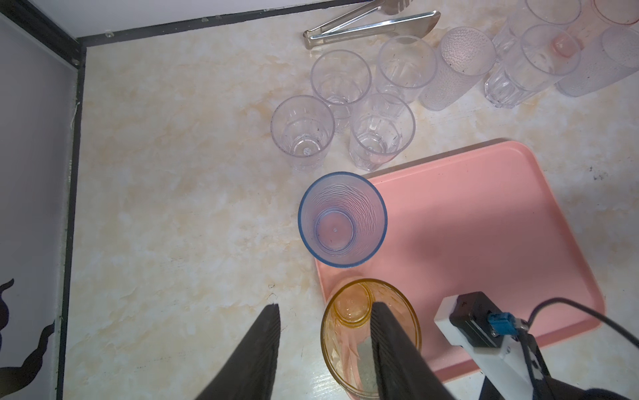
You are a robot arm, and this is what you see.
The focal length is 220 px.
- Direction to move the salmon-pink rectangular tray located at (480, 232) so it's aligned with the gripper (right/left, image frame)?
= left
- Say left or right: where is the frosted tumbler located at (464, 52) relative to the gripper in the picture?
= right
- in the photo, does the frosted tumbler have to go down or up to get to the salmon-pink rectangular tray located at (480, 232)?
= down
